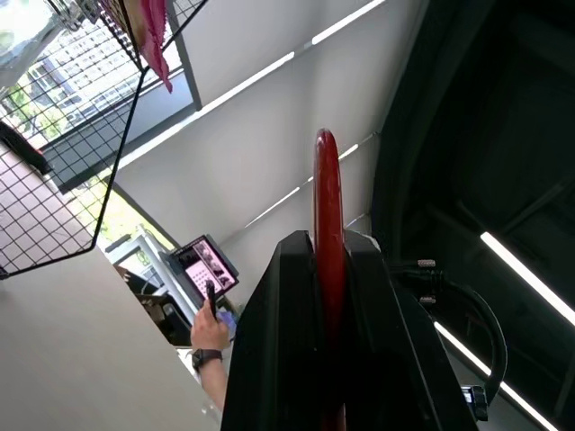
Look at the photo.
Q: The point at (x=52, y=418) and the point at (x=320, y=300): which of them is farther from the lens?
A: Measured from the camera, the farther of the point at (x=52, y=418) and the point at (x=320, y=300) is the point at (x=52, y=418).
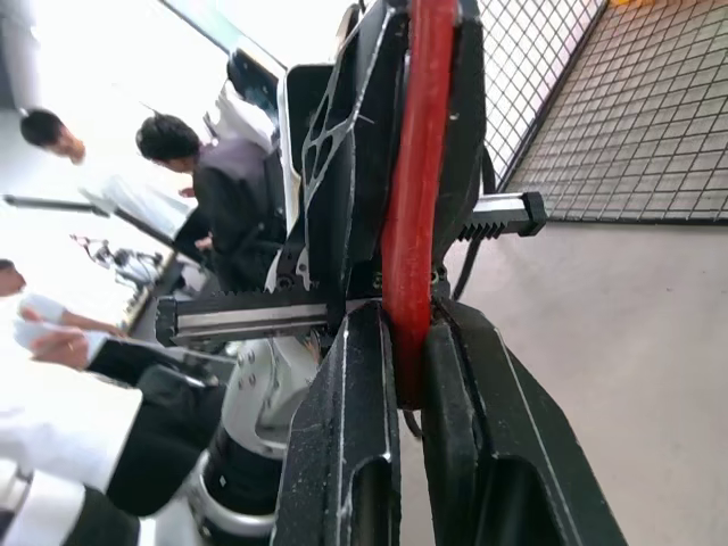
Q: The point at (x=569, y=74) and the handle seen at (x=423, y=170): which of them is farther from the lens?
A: Measured from the camera, the farther of the point at (x=569, y=74) and the handle seen at (x=423, y=170) is the point at (x=569, y=74).
